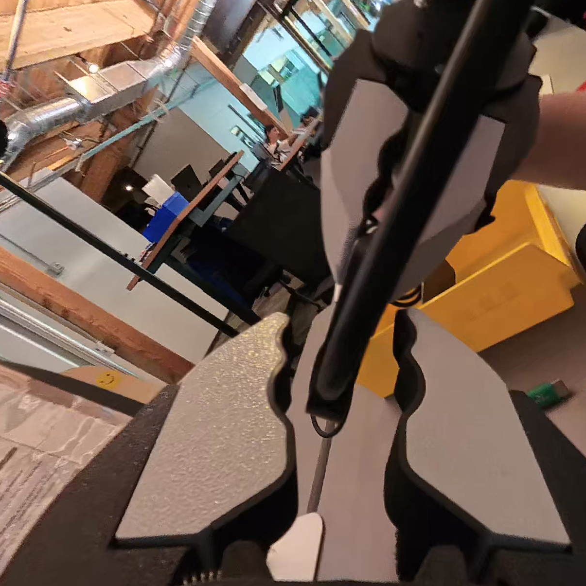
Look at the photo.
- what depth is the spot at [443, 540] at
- 5.9 cm
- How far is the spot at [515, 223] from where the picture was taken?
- 50.9 cm
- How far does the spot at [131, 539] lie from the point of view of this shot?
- 6.1 cm
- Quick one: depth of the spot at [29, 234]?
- 531.5 cm
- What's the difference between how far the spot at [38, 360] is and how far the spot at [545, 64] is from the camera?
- 303.5 cm
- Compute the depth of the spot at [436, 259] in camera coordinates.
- 14.9 cm
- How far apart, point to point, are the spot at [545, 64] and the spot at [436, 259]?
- 107.9 cm
